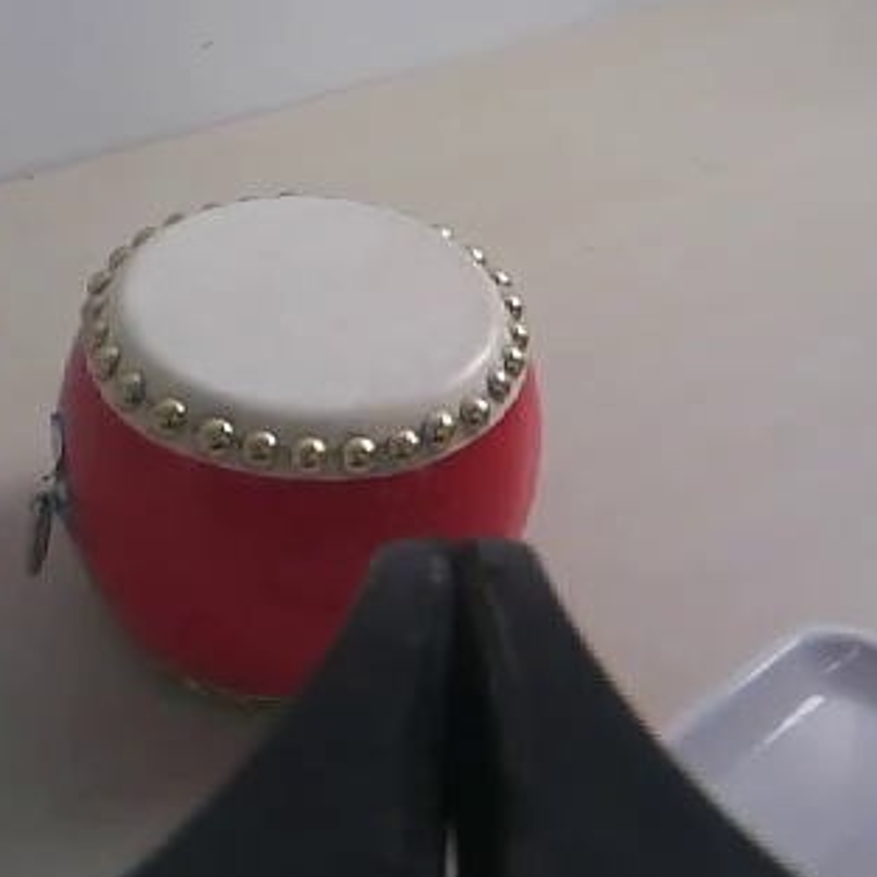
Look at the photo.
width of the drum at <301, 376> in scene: 12.9 centimetres
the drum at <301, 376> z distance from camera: 34.8 centimetres
